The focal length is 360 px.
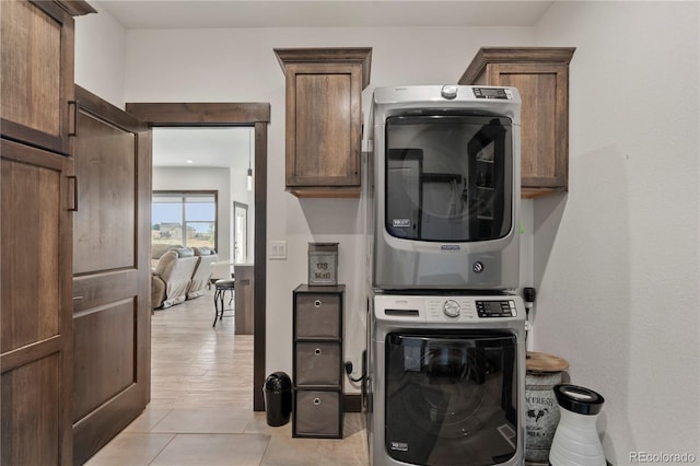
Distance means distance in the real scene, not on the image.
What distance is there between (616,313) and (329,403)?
1.55 metres

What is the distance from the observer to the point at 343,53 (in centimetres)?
203

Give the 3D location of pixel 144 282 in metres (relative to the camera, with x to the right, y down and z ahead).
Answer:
(-1.42, 0.34, 2.48)

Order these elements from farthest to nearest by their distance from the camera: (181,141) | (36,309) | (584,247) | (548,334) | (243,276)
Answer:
(181,141) → (243,276) → (548,334) → (584,247) → (36,309)

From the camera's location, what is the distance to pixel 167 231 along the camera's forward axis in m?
8.73

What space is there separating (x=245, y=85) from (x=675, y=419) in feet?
9.46

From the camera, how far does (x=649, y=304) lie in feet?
4.90

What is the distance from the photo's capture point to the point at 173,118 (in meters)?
2.51

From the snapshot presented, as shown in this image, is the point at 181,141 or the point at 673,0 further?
the point at 181,141

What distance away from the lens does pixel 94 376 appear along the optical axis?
6.60ft

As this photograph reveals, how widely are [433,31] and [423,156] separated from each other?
4.64ft

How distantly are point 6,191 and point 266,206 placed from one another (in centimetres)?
146

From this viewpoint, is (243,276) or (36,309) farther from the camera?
(243,276)

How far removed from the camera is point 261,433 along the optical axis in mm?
2207

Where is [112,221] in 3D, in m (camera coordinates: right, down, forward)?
(-1.42, -0.07, 2.14)

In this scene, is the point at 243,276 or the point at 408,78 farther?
the point at 243,276

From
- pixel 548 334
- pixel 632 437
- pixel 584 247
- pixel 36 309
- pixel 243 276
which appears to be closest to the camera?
pixel 36 309

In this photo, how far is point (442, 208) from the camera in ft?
5.28

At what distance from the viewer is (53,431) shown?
135 cm

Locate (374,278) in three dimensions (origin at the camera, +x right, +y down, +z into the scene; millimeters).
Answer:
(113, 209, 1652)

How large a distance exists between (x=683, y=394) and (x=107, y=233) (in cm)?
284

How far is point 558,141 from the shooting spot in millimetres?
1987

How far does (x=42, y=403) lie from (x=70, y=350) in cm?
19
